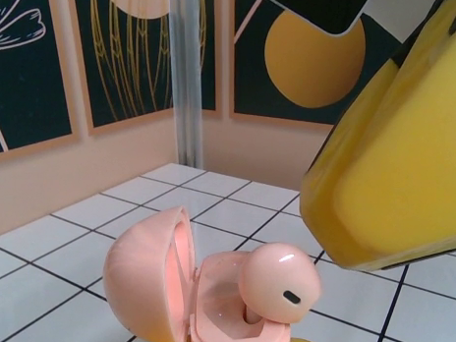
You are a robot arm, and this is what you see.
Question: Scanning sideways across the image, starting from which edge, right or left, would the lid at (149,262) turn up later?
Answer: right

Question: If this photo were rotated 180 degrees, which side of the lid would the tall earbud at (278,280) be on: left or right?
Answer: left

